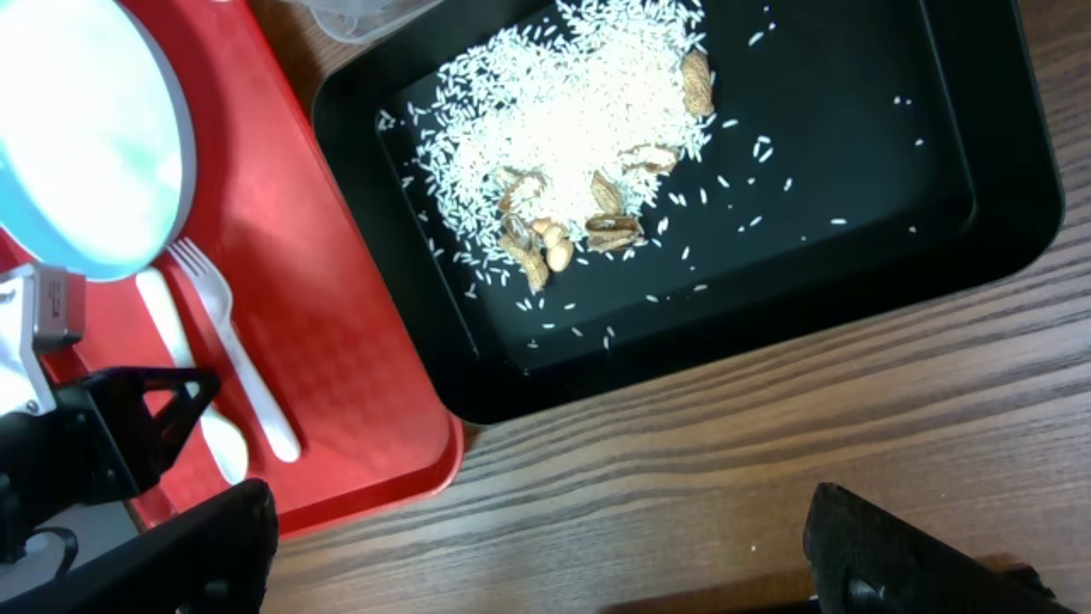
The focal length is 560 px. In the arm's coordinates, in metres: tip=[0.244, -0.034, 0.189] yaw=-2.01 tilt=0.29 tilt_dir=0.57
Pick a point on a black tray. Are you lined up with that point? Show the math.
Black tray: at (948, 203)
Where the gripper would land: (636, 272)
Offset right in the picture ≈ 0.131 m
Offset up in the picture ≈ 0.039 m
Picture right, in the arm's axes = (cos(yaw), sin(yaw)) = (cos(-2.01), sin(-2.01)) = (-0.425, -0.905)
Picture up, in the arm's axes = (-sin(yaw), cos(yaw)) = (0.905, -0.425)
Move = offset right × picture right + offset up × picture up = 0.131 × (-0.425, -0.905) + 0.039 × (0.905, -0.425) = (-0.020, -0.135) m
Goal = tip + move = (0.244, -0.034) + (-0.020, -0.135) = (0.224, -0.169) m
Length of the move = √((-0.020)² + (-0.135)²) = 0.136 m
Lined up (within 0.02 m)? 0.136 ≥ 0.02, so no
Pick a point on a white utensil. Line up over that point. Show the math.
White utensil: at (213, 290)
Where the gripper would land: (636, 272)
Offset right in the picture ≈ -0.263 m
Offset up in the picture ≈ -0.028 m
Picture right, in the arm's axes = (cos(yaw), sin(yaw)) = (cos(-2.01), sin(-2.01)) = (-0.425, -0.905)
Picture up, in the arm's axes = (-sin(yaw), cos(yaw)) = (0.905, -0.425)
Move = offset right × picture right + offset up × picture up = -0.263 × (-0.425, -0.905) + (-0.028) × (0.905, -0.425) = (0.086, 0.250) m
Goal = tip + move = (0.244, -0.034) + (0.086, 0.250) = (0.330, 0.216) m
Length of the move = √(0.086² + 0.250²) = 0.264 m
Lined up to begin with (within 0.02 m)? 0.264 ≥ 0.02, so no
